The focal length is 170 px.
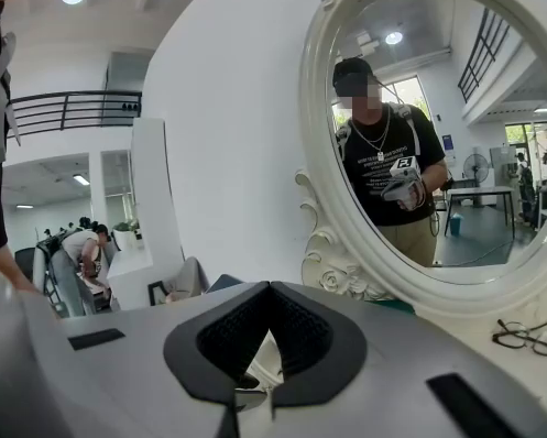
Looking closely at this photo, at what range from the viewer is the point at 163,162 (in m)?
1.123

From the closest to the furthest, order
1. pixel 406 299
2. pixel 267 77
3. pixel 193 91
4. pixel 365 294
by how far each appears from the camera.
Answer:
pixel 406 299 < pixel 365 294 < pixel 267 77 < pixel 193 91

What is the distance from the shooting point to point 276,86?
1.118 ft

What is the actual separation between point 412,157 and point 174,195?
1.322 metres

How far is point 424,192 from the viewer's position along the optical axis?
0.715 ft

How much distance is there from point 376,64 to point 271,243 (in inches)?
19.74

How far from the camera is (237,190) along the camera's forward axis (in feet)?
1.816

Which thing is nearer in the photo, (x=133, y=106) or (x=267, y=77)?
(x=267, y=77)

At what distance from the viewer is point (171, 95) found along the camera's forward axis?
2.968 ft

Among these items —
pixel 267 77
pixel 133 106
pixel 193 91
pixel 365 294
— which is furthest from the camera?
pixel 133 106

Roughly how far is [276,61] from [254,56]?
105 mm

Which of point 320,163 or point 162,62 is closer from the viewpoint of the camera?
point 320,163

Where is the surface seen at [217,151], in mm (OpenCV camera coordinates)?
(-219, -259, 589)

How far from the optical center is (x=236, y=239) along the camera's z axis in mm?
629

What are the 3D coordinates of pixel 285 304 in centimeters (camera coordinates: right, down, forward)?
(0.7, 5.1, 9.5)

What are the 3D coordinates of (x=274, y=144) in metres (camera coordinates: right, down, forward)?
(0.003, -0.189, 0.396)

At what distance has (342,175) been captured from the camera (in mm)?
285

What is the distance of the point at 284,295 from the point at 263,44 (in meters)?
0.588

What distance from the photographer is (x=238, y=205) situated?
1.859 feet

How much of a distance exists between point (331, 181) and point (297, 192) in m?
0.111

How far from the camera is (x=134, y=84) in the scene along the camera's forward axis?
2.304 metres

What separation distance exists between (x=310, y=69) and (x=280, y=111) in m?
0.132

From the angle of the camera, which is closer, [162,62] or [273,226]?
[273,226]
